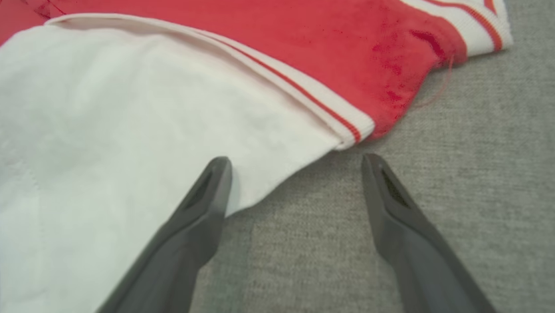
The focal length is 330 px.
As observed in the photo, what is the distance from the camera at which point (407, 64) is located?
118mm

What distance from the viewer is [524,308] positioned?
3.16 inches

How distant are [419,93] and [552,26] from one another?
0.222 ft

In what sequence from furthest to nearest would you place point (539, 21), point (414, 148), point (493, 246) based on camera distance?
point (539, 21) → point (414, 148) → point (493, 246)

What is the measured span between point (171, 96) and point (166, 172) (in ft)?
0.099

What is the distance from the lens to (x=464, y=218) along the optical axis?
9.4 cm

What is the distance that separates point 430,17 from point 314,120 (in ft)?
0.217

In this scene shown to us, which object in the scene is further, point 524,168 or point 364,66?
point 364,66

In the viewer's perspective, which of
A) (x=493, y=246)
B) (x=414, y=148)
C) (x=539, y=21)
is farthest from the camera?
(x=539, y=21)

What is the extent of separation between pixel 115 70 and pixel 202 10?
0.055 meters

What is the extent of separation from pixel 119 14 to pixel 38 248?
0.101m

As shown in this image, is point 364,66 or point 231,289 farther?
point 364,66

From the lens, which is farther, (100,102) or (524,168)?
(100,102)

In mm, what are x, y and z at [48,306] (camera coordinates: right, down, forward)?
(-74, 48, 107)

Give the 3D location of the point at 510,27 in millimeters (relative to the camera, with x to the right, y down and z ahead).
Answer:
(98, -54, 131)

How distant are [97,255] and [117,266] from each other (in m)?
0.010

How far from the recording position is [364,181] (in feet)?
0.329

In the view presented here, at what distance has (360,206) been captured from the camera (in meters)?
0.102

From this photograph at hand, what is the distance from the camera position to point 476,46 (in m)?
0.121

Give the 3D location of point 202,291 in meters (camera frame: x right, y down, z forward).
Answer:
(-0.022, 0.040, 0.100)

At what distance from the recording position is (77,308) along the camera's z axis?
104 millimetres

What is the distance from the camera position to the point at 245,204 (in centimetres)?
10.4

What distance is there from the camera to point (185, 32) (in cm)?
13.2
